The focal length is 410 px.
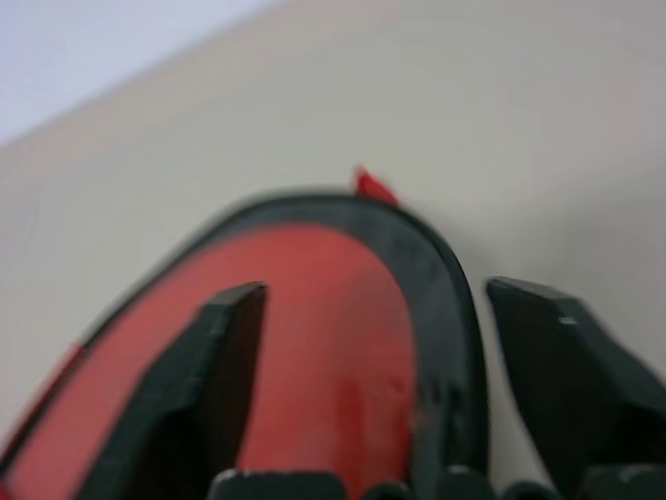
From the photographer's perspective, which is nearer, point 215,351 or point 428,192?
point 215,351

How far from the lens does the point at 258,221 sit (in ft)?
0.67

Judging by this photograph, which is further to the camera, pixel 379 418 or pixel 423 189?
pixel 423 189

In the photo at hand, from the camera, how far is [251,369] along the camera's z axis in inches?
3.44

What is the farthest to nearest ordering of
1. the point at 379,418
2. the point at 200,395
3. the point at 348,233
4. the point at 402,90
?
1. the point at 402,90
2. the point at 348,233
3. the point at 379,418
4. the point at 200,395

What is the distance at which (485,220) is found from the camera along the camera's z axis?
0.17 metres

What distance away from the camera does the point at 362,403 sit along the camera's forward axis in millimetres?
126

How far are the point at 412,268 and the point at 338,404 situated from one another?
0.05 metres

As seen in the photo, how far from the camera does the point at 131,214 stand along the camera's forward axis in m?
0.29

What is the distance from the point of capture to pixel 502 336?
0.10 meters

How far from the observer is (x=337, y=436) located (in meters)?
0.12

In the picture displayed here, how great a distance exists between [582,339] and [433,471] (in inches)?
1.87

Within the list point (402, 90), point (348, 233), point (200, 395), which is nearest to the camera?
point (200, 395)

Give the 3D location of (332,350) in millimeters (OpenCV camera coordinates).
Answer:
(2, 35, 141)

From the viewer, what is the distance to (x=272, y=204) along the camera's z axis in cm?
20.6

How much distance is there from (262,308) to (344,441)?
0.05 metres

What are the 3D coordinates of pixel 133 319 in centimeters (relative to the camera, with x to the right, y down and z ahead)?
(-9.9, 3.6, 20.8)

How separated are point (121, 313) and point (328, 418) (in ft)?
0.48

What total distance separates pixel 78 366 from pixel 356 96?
21.6 cm

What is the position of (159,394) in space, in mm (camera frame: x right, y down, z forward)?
(-25, 22, 61)

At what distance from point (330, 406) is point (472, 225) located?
0.299 feet

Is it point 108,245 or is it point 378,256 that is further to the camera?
point 108,245

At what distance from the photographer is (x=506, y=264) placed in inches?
5.93
